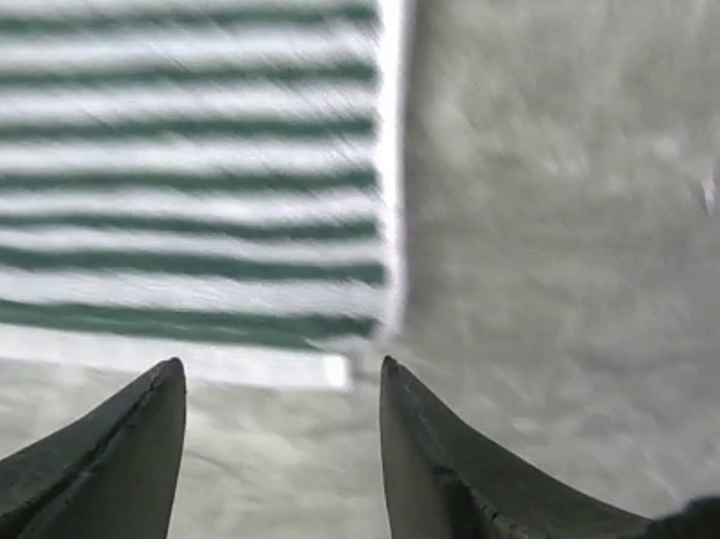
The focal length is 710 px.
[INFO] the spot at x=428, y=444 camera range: 9.8cm.
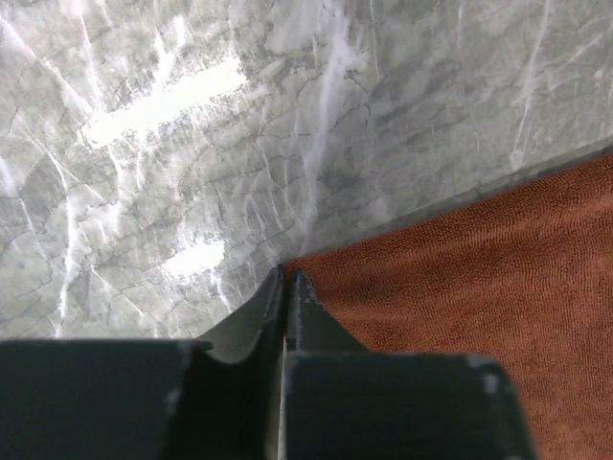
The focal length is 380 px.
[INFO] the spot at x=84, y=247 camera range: 14.3cm.
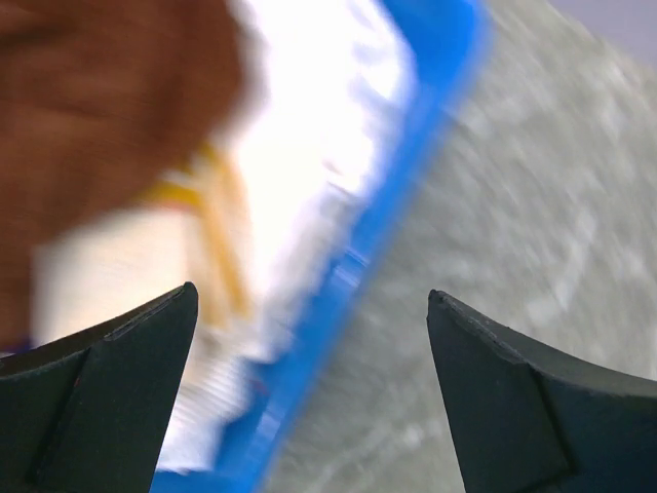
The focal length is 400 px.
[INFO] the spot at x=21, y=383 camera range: 6.5cm.
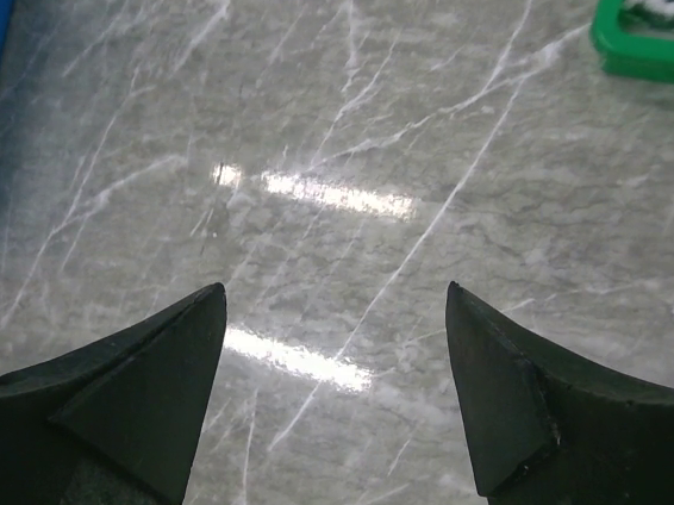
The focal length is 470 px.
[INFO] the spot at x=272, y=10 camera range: 37.8cm.
